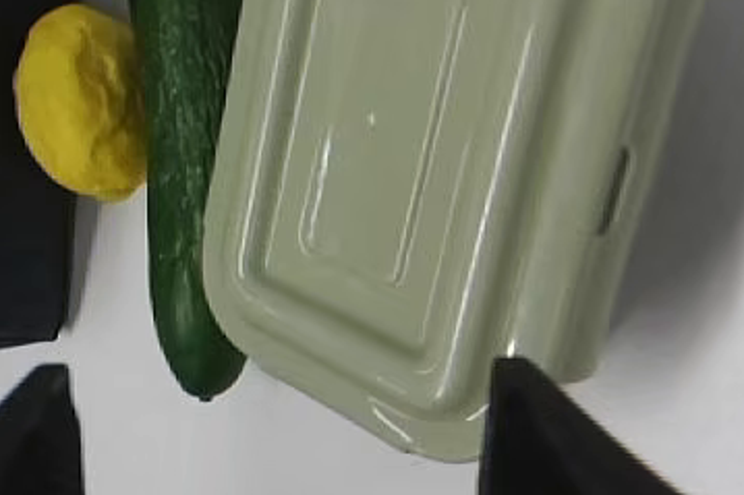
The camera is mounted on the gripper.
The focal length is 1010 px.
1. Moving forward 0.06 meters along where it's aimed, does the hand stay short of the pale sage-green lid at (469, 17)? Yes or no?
yes
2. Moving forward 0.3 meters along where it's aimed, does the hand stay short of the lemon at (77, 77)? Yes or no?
no
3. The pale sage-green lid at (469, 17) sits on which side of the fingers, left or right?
right
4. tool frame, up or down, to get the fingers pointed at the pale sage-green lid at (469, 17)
up
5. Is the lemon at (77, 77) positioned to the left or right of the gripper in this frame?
left
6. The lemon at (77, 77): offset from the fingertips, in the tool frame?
0.058 meters left; 0.021 meters down; 0.217 meters forward
